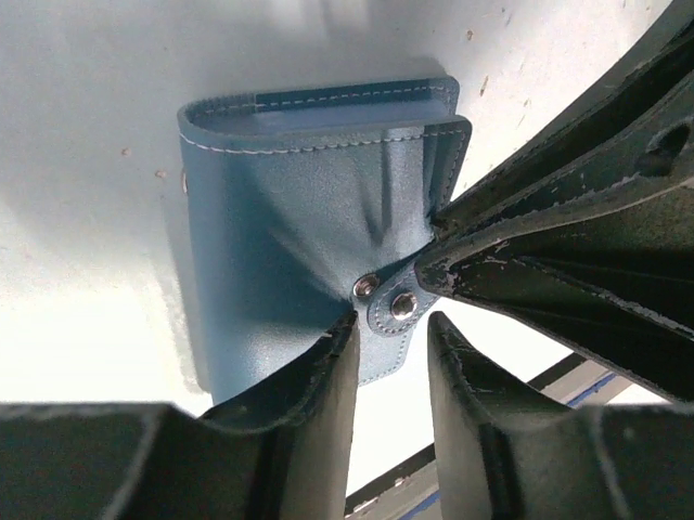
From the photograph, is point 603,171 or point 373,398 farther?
point 373,398

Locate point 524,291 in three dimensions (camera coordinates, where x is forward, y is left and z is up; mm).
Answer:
(114, -45, -8)

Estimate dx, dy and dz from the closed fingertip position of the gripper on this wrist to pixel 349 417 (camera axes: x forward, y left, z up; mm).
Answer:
(-28, 13, -22)

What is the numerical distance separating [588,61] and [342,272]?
0.365ft

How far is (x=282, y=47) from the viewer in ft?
0.35

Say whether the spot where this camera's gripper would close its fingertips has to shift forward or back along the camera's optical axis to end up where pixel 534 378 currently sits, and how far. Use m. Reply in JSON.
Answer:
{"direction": "forward", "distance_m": 0.154}

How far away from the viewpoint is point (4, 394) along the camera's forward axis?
0.13 m

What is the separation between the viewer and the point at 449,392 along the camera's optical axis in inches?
3.29

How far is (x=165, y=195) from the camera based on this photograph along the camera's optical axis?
0.374ft

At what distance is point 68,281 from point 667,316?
5.23 inches

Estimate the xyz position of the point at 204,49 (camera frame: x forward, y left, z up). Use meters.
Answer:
(0.099, 0.029, 0.043)

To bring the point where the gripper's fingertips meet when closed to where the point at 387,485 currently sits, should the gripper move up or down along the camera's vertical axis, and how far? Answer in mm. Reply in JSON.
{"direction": "down", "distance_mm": 120}

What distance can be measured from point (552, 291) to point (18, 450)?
0.10m

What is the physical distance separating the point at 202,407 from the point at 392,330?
70 mm

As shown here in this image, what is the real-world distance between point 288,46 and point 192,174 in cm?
3.6

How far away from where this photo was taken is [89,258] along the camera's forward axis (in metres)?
0.12

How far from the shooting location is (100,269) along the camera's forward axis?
11.8cm

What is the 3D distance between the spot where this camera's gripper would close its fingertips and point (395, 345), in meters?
0.02

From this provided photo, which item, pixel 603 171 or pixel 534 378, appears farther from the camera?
pixel 534 378

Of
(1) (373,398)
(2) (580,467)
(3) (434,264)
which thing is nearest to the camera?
(2) (580,467)

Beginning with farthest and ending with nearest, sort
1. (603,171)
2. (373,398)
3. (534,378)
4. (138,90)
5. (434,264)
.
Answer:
(534,378), (373,398), (434,264), (138,90), (603,171)

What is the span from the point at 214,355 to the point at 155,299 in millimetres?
22

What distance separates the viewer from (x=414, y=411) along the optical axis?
244 millimetres

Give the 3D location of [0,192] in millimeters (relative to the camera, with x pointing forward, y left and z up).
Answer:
(99, 68, 13)

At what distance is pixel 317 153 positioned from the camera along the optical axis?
104mm

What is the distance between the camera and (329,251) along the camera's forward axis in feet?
0.41

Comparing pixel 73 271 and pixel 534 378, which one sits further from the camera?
pixel 534 378
